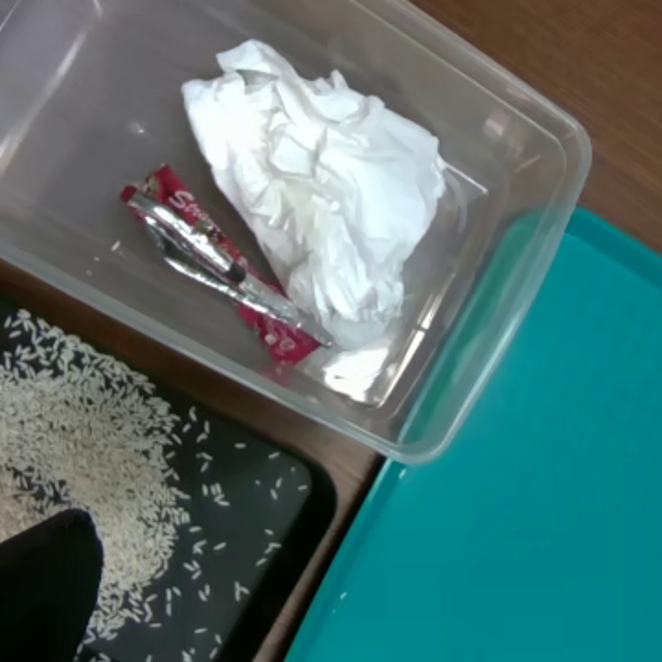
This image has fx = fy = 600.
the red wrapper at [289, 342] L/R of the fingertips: left
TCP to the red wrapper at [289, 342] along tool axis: 23.2 centimetres
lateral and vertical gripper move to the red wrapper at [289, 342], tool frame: 5.7 centimetres to the left / 8.3 centimetres down
